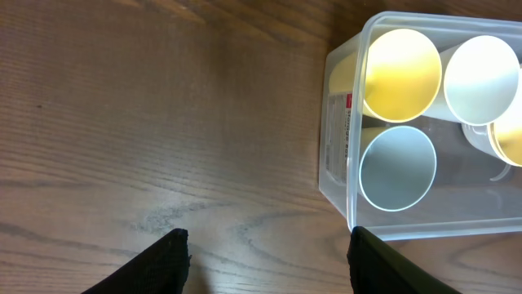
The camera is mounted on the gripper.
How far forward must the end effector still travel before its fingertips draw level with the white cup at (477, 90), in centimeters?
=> 17.2 centimeters
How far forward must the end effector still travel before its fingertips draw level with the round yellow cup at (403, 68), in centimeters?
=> 19.0 centimeters
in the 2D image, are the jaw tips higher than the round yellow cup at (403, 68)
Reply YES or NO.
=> NO
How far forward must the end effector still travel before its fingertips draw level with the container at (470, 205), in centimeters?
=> 22.3 centimeters
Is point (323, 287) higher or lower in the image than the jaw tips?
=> lower
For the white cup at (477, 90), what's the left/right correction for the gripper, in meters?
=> right 0.199 meters
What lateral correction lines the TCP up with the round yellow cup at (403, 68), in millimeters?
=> right 134 millimeters
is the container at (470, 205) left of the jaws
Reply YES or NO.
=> NO
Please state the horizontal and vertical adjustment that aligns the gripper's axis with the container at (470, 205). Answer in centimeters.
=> right 28.8 centimeters / down 16.1 centimeters
